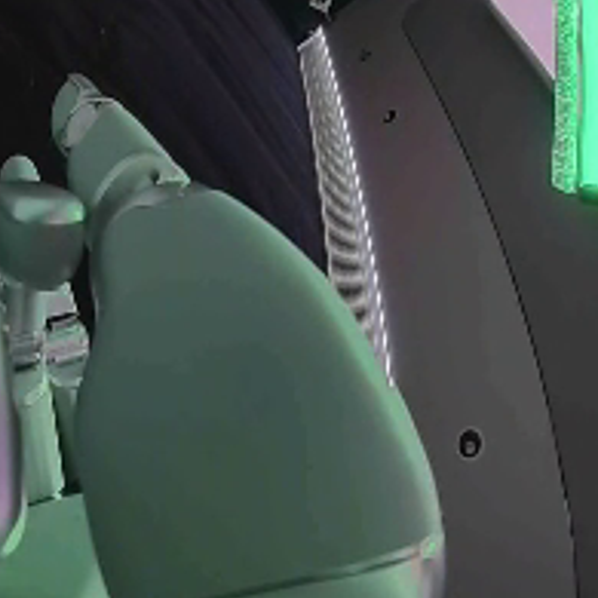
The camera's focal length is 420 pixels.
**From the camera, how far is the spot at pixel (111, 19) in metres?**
1.04 m

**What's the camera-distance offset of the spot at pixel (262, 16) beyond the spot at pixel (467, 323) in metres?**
0.80 m

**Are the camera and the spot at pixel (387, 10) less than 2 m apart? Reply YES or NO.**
NO

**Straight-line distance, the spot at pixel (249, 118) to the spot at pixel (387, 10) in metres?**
1.45 m

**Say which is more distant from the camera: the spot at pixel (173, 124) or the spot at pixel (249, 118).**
the spot at pixel (249, 118)

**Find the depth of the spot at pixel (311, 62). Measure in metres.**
2.75 m

